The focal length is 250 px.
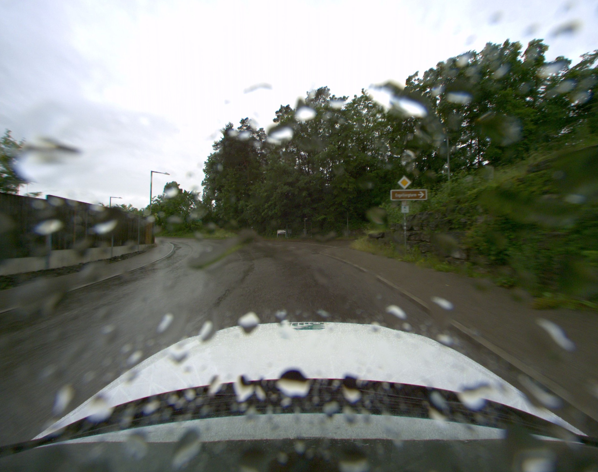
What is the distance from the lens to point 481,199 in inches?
279

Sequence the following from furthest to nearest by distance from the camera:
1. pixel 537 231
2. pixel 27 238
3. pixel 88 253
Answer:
1. pixel 88 253
2. pixel 27 238
3. pixel 537 231

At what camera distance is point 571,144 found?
5.81m

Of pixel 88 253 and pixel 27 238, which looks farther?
pixel 88 253

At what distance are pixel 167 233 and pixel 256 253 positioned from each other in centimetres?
5112

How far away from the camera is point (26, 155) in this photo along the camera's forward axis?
355 inches

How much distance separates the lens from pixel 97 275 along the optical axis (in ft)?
27.5

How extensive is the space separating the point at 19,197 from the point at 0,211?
0.74 meters

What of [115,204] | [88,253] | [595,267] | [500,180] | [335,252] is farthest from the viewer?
[115,204]

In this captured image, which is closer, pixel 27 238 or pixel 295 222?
pixel 27 238

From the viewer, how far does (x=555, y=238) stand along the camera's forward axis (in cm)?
476

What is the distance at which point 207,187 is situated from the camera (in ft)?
174

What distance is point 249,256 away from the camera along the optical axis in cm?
1384

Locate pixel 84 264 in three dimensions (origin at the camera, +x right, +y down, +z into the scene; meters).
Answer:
(-8.82, 1.16, 10.22)

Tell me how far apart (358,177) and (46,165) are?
2815 centimetres

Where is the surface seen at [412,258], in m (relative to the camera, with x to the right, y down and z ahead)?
(4.54, 0.90, 9.90)

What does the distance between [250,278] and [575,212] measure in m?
7.56

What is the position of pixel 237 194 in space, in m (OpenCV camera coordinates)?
(-10.73, -7.21, 42.95)

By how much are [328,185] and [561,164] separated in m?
25.8

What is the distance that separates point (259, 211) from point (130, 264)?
27.3 meters

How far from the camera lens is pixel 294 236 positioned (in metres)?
31.3

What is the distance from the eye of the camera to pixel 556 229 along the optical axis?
4663mm

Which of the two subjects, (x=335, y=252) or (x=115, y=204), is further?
(x=115, y=204)
